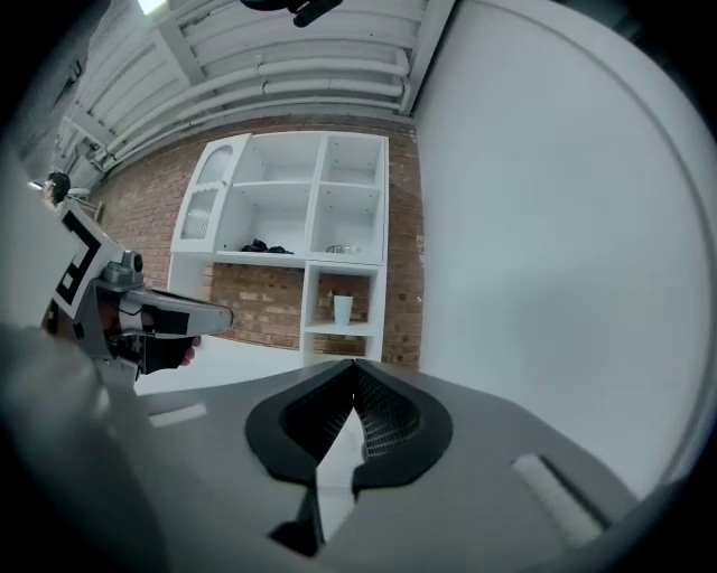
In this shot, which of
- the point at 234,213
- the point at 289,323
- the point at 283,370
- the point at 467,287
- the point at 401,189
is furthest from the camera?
the point at 401,189

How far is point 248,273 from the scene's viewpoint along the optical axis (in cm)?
90.2

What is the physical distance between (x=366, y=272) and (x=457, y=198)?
534 mm

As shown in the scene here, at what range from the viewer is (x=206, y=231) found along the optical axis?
0.577 m

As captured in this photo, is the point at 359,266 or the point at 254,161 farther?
the point at 254,161

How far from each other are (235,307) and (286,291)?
0.341 meters

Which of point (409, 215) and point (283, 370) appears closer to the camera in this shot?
point (283, 370)

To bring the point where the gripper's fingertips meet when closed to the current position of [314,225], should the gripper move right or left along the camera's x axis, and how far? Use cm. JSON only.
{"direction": "left", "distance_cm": 15.4}

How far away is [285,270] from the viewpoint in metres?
0.917

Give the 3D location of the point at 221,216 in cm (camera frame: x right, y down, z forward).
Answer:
(-58.3, -27.3, 59.8)

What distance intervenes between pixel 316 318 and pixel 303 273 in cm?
26.0

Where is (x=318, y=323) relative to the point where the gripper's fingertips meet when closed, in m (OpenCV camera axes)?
(-0.148, 0.139, 0.591)

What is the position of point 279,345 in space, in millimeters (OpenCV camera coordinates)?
(-430, 377, 879)

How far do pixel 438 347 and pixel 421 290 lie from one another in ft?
1.121

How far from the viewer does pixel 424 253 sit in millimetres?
976

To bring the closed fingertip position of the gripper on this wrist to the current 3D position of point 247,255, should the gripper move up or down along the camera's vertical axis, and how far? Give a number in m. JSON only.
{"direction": "up", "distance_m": 0.145}

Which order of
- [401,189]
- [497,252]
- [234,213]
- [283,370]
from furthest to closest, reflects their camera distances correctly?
1. [401,189]
2. [283,370]
3. [234,213]
4. [497,252]

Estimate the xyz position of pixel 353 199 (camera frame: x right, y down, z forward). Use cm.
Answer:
(-0.8, -37.3, 74.9)

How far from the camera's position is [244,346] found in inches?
30.78

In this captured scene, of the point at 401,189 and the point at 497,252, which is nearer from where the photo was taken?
the point at 497,252

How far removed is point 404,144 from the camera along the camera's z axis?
1.054m

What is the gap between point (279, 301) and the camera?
90.0 cm

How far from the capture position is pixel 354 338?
0.906 metres

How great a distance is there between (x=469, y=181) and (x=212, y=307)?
2.798 ft

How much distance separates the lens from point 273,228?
85.9 centimetres

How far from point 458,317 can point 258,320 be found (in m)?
1.026

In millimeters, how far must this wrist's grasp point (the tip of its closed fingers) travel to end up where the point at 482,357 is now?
606
